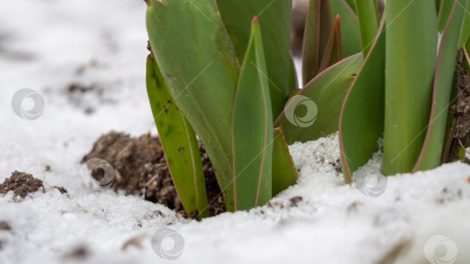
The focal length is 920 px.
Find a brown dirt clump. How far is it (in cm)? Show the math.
Position in the image: (146, 170)
Edge pixels: (92, 149), (223, 203)
Size in pixels = √((223 − 92)² + (203 − 149)²) = 142 px
Real size ≈ 5.0 cm
Distance = focal length × real size ÷ size in pixels = 920 × 5.0 ÷ 142 = 32.4 cm
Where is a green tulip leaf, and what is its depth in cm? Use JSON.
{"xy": [404, 16], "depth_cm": 22.5}
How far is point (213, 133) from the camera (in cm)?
24.7
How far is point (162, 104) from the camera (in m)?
0.265
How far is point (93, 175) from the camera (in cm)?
32.1
